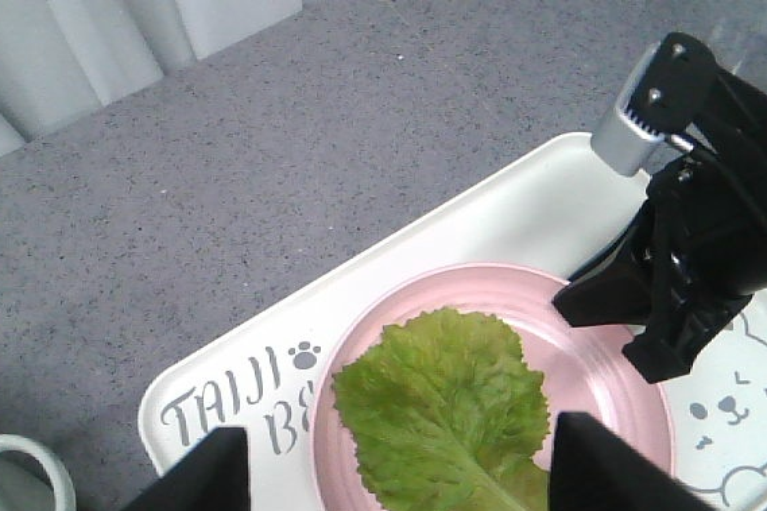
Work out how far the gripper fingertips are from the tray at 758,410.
roughly 35.9 centimeters
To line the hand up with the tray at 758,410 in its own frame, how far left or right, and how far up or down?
22.1 centimeters right, 14.1 centimeters down
